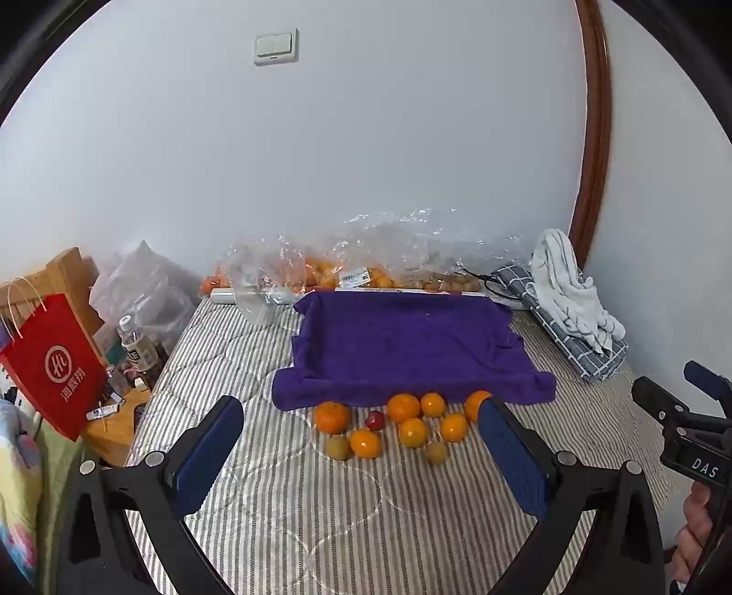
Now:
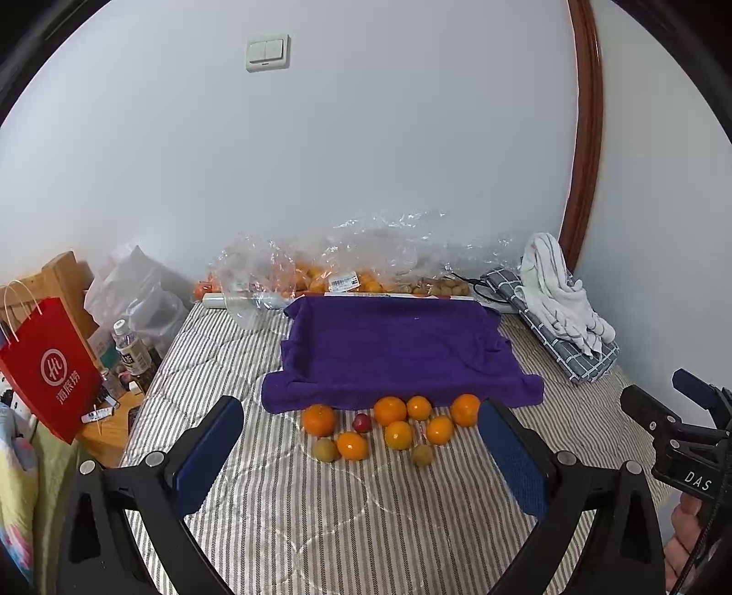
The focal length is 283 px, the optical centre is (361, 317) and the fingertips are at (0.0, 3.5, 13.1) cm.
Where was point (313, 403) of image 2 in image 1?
[325, 400]
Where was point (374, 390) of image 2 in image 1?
[387, 387]
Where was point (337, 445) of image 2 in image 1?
[350, 442]
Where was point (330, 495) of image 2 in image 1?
[343, 494]
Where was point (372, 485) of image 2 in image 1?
[386, 484]
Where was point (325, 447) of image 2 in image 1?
[338, 444]
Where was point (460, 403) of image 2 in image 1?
[474, 400]
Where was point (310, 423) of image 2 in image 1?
[322, 420]
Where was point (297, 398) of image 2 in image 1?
[308, 395]
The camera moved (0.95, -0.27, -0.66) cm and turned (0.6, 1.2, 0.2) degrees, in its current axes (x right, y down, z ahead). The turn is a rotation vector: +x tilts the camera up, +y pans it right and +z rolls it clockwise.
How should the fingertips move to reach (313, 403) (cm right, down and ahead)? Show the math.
Match in image 1: (325, 400)
Lens distortion: small
Without the rotation = (325, 400) rotated by (-0.6, -1.2, -0.2) degrees = (319, 404)
Shift in x = 319 - 313 = 6 px, too small to triangulate
Estimated depth ~ 34.0 cm
Right of the camera ~ -6.0 cm
Down from the camera ~ 10.9 cm
Offset = (right, down, depth) - fingertips = (-6.0, 10.9, 34.0) - (0.0, 3.5, 13.1) = (-6.0, 7.4, 20.9) cm
Between the fingers? no
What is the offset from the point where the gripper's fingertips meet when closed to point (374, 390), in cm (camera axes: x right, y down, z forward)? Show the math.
Match in image 1: (387, 387)
Lens distortion: small
Without the rotation = (387, 387) rotated by (-0.6, -1.2, -0.2) degrees = (381, 390)
Shift in x = 381 - 374 = 7 px, too small to triangulate
Estimated depth ~ 33.8 cm
Right of the camera ~ 1.5 cm
Down from the camera ~ 9.0 cm
Offset = (right, down, depth) - fingertips = (1.5, 9.0, 33.8) - (0.0, 3.5, 13.1) = (1.5, 5.5, 20.7) cm
Between the fingers? no
